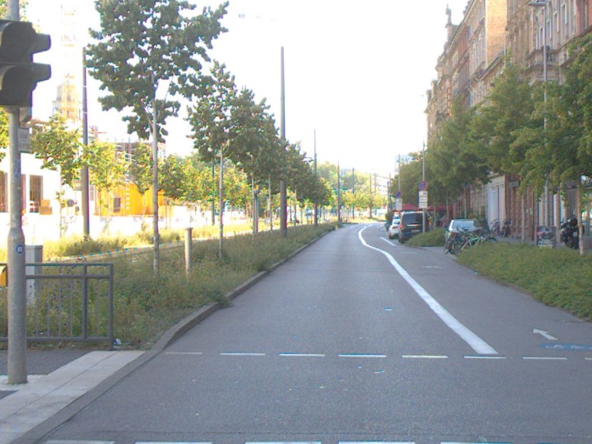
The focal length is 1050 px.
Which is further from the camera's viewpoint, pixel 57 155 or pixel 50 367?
pixel 57 155

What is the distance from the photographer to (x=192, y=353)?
1231cm

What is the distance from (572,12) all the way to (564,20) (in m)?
2.25

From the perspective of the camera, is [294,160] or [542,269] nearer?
[542,269]

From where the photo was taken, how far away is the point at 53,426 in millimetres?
7948

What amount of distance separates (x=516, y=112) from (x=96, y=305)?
26.7 m

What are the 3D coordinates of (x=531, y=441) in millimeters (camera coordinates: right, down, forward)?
(1667, 1483, 7366)

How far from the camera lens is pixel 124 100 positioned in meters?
18.7

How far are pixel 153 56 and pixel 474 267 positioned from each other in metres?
17.3

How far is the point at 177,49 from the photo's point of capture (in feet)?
61.6

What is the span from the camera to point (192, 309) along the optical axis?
56.5 ft

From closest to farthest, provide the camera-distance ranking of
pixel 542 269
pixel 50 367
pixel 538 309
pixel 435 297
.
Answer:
pixel 50 367 → pixel 538 309 → pixel 435 297 → pixel 542 269

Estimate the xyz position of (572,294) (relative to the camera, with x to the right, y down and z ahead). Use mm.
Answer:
(5251, 1308, 19684)

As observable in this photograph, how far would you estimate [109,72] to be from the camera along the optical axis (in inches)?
732

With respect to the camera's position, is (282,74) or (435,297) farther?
(282,74)

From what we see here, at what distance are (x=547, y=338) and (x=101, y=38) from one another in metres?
9.23

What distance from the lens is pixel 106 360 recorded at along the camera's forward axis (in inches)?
451

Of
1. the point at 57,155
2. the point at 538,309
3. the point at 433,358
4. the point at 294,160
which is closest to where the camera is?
the point at 433,358

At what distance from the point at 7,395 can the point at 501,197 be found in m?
69.9

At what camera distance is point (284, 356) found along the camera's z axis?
39.5ft

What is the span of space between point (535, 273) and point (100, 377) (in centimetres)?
1638

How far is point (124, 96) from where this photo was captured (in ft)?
61.9

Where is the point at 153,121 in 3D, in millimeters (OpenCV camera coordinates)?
(-2570, -1752, 19428)
